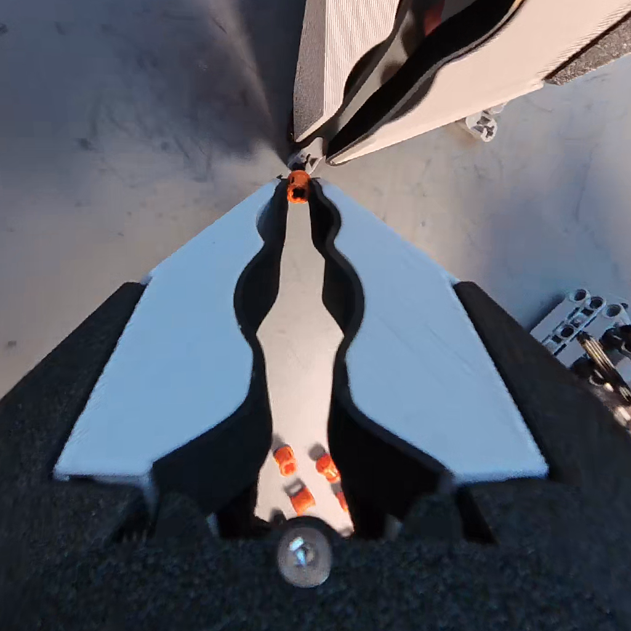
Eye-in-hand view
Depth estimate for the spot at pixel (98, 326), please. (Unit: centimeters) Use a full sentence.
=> Measured from the camera, the spot at pixel (98, 326) is 8.6 centimeters away.
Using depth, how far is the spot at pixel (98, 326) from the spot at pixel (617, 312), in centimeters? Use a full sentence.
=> Going straight from the spot at pixel (98, 326) to the spot at pixel (617, 312) covers 18.7 centimeters.
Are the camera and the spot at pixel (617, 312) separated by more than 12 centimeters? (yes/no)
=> yes
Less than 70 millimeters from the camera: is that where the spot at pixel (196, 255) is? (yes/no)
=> no
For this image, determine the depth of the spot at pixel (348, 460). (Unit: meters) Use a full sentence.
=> The distance between the lens and the spot at pixel (348, 460) is 0.080 meters.
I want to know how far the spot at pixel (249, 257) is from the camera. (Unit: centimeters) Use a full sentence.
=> The estimated depth of the spot at pixel (249, 257) from the camera is 10.2 centimeters.
